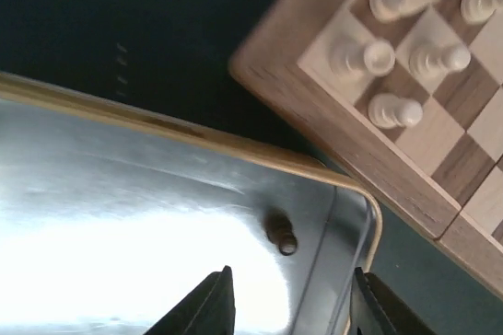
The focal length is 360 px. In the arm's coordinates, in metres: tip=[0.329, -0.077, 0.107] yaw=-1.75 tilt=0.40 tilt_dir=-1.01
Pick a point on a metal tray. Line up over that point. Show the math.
Metal tray: pixel (122, 204)
Where the gripper would land: (240, 197)
Offset right in the picture: about -0.057 m
Offset up in the picture: about 0.000 m
Picture right, in the arm's axes = (cos(yaw), sin(yaw)) = (cos(-1.75), sin(-1.75)) = (-0.178, -0.984)
Picture up, in the arm's axes = (-sin(yaw), cos(yaw)) = (0.984, -0.178)
Move = offset right * picture right + offset up * picture up = -0.057 * (-0.178, -0.984) + 0.000 * (0.984, -0.178) = (0.010, 0.056) m
New position = tip + move = (0.329, -0.077) + (0.010, 0.056) = (0.339, -0.021) m
Length of the move = sqrt(0.010^2 + 0.056^2) = 0.057 m
Lined up to begin with (within 0.02 m)? 0.057 >= 0.02, so no
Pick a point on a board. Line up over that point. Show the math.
Board: pixel (496, 144)
Where the gripper would land: (240, 197)
Offset right in the picture: about 0.137 m
Offset up in the picture: about 0.025 m
Picture right, in the arm's axes = (cos(yaw), sin(yaw)) = (cos(-1.75), sin(-1.75)) = (-0.178, -0.984)
Picture up, in the arm's axes = (-sin(yaw), cos(yaw)) = (0.984, -0.178)
Move = offset right * picture right + offset up * picture up = 0.137 * (-0.178, -0.984) + 0.025 * (0.984, -0.178) = (0.000, -0.139) m
New position = tip + move = (0.329, -0.077) + (0.000, -0.139) = (0.329, -0.216) m
Length of the move = sqrt(0.000^2 + (-0.139)^2) = 0.139 m
Lined up to begin with (within 0.02 m)? 0.139 >= 0.02, so no
